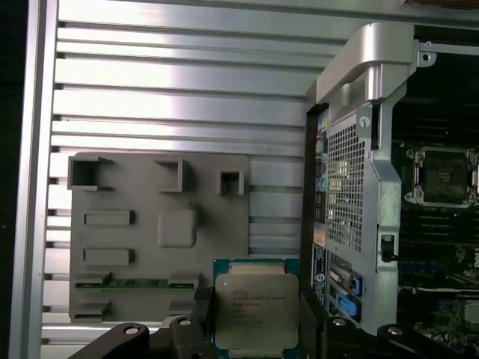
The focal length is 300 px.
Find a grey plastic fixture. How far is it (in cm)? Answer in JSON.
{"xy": [161, 225], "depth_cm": 23.1}
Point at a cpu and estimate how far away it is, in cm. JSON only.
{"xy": [256, 308], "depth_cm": 14.9}
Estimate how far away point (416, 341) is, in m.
0.10
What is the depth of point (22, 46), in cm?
117.4
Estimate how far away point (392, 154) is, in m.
0.37
